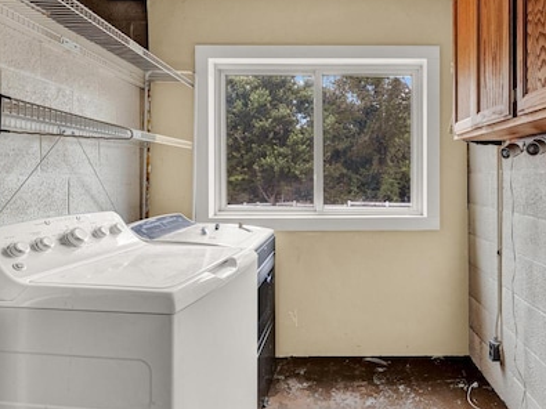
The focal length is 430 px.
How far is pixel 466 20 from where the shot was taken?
68.8 inches

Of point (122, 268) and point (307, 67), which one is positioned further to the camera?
point (307, 67)

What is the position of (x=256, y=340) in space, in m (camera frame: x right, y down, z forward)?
(-0.06, 0.57, 1.90)

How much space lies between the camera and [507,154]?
192cm

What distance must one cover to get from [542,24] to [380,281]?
1.83 meters

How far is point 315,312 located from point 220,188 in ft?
3.29

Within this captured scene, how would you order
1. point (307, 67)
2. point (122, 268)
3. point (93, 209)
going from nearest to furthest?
point (122, 268) → point (93, 209) → point (307, 67)

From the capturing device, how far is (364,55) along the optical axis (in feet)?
8.41

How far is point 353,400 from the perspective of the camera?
7.52 feet

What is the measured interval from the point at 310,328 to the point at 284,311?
0.19 metres

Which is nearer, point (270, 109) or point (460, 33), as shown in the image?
point (460, 33)

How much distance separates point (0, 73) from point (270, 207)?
1.58 m

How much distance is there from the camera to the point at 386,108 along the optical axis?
8.98 ft

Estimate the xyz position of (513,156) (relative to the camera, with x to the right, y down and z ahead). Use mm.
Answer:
(1157, -227, 1925)

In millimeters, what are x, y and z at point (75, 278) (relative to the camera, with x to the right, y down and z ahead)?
(-550, 205, 1356)

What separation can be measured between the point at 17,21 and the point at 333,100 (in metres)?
1.69

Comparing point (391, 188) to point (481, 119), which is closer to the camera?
point (481, 119)

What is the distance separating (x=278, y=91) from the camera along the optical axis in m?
2.83

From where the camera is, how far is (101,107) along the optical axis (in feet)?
7.80

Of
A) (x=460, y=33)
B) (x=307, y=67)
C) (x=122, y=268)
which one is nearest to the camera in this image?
(x=122, y=268)

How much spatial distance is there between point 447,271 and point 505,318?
53cm

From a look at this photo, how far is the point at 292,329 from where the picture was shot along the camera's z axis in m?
2.75

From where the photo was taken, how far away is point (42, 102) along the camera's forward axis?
6.48 ft
